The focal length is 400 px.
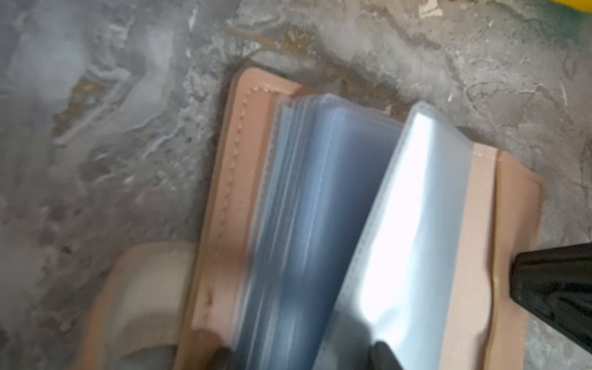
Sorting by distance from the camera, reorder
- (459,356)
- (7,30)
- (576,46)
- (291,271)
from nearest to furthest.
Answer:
(7,30) < (291,271) < (459,356) < (576,46)

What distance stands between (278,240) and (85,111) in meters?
0.052

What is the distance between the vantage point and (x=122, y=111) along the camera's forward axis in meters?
0.086

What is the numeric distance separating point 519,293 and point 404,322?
84mm

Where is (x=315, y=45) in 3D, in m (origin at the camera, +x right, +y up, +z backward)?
(0.005, 0.037, -0.110)

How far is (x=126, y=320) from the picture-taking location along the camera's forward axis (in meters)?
0.092

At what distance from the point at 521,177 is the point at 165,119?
0.503 feet

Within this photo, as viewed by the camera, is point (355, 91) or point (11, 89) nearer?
point (11, 89)

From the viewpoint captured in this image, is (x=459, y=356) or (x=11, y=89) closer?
(x=11, y=89)

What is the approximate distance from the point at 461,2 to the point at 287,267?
4.40 inches

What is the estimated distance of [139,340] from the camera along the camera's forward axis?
9.4cm

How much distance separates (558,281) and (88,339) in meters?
0.159

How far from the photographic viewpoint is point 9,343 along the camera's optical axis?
3.20 inches

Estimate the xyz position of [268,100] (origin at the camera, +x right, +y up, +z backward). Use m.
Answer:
(-0.007, 0.021, -0.103)

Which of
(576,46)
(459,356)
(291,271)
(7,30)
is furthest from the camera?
(576,46)

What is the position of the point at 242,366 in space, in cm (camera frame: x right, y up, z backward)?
(-1.3, -4.1, -10.4)

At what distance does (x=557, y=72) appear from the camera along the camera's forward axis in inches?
7.29

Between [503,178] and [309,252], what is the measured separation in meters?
0.103

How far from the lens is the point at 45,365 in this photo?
8.5cm

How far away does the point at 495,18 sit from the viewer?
15.5cm

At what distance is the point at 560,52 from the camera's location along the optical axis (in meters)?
0.185

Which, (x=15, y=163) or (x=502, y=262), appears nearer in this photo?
(x=15, y=163)

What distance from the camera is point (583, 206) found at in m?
0.212
